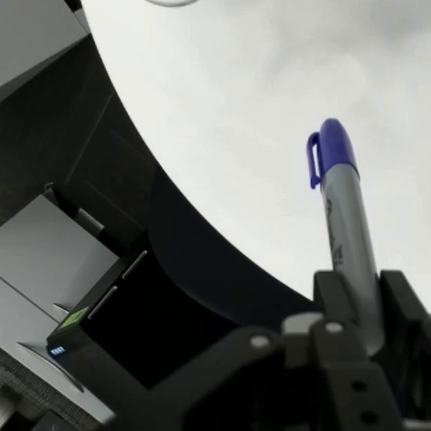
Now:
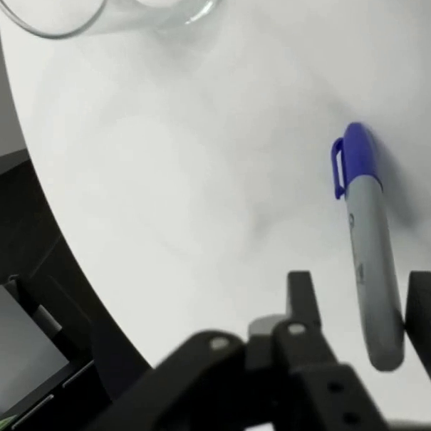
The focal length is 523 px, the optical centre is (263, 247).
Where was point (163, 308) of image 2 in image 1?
[248, 202]
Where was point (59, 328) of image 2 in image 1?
[101, 227]
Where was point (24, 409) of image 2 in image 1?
[94, 301]
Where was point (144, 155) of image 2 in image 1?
[222, 78]
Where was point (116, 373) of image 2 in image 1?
[176, 260]
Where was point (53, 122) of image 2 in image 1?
[136, 56]
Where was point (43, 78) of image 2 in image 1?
[123, 19]
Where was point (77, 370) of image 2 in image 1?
[131, 263]
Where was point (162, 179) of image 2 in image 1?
[240, 96]
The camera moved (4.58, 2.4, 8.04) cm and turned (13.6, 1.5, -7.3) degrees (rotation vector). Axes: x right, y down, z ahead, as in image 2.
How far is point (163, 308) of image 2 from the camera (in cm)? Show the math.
Match in image 1: (248, 202)
Lens distortion: small
Corrected for the turn = (248, 202) rotated by (-13.6, -1.5, 7.3) degrees = (232, 324)
Shift in x = 232 - 163 = 69 px
Pixels from centre = 232 - 263 = -31 px
Depth = (focal length * move right - pixels from centre * move ahead) / shift = (523 * 4.58 - (-31) * 8.04) / 69 = (2395.34 - (-249.24)) / 69 = 2644.58 / 69 = 38.3 cm
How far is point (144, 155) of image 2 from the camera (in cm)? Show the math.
Match in image 1: (222, 78)
Lens distortion: small
Corrected for the turn = (222, 78) rotated by (-13.6, -1.5, 7.3) degrees = (224, 203)
Shift in x = 224 - 144 = 80 px
Pixels from centre = 224 - 263 = -39 px
Depth = (focal length * move right - pixels from centre * move ahead) / shift = (523 * 4.58 - (-39) * 8.04) / 80 = (2395.34 - (-313.56)) / 80 = 2708.9 / 80 = 33.9 cm
